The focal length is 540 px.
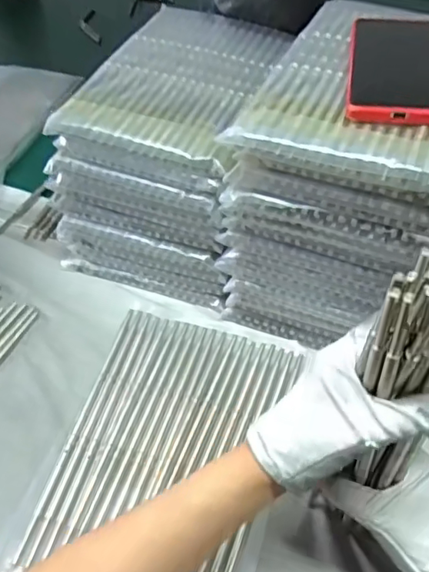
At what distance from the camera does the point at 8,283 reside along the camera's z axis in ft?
1.99

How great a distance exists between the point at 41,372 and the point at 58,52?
851 mm

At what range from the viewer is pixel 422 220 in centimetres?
39.7

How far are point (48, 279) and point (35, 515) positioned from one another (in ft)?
0.89

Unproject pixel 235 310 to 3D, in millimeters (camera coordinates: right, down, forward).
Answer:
(22, 27, 568)

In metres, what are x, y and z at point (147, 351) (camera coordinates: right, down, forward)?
(-0.066, 0.066, 0.534)

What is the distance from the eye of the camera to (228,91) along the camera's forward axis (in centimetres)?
55.1

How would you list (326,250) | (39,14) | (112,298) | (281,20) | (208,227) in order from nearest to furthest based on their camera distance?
(326,250)
(208,227)
(112,298)
(281,20)
(39,14)

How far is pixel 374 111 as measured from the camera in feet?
1.33

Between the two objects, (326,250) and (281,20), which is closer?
(326,250)

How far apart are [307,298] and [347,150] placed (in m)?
0.16

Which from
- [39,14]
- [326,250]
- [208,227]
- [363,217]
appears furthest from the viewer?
[39,14]

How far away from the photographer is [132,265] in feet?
1.92

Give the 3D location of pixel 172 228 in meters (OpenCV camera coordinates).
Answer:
(-0.041, -0.055, 0.544)

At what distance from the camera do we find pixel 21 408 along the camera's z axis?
1.583ft

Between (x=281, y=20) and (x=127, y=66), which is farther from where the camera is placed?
(x=281, y=20)

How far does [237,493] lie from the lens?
0.31 meters

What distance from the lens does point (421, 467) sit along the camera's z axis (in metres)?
0.35

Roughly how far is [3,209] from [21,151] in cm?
10.8

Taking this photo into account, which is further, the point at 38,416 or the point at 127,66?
the point at 127,66

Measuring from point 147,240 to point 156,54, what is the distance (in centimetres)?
19.0

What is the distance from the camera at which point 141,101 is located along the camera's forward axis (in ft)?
1.73

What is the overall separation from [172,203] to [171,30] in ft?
0.77
